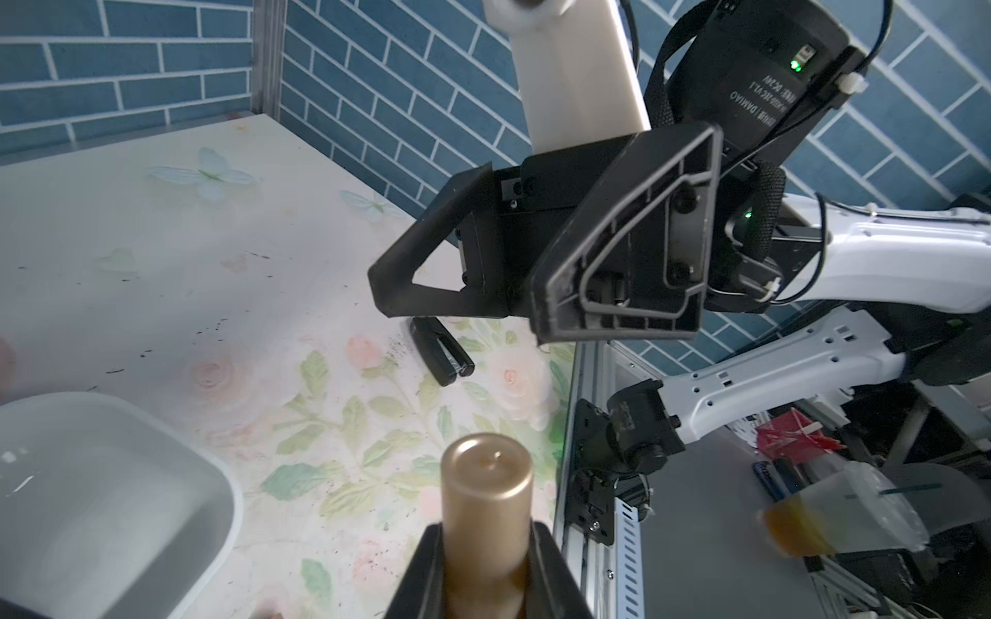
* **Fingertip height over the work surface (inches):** 10.7
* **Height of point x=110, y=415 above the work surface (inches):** 1.7
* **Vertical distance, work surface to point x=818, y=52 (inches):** 15.8
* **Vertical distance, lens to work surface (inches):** 14.4
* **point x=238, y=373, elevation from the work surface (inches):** 0.0
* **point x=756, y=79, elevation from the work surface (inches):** 15.2
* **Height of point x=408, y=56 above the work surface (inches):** 8.1
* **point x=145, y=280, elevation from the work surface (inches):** 0.0
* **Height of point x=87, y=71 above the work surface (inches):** 2.5
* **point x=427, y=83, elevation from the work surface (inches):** 7.5
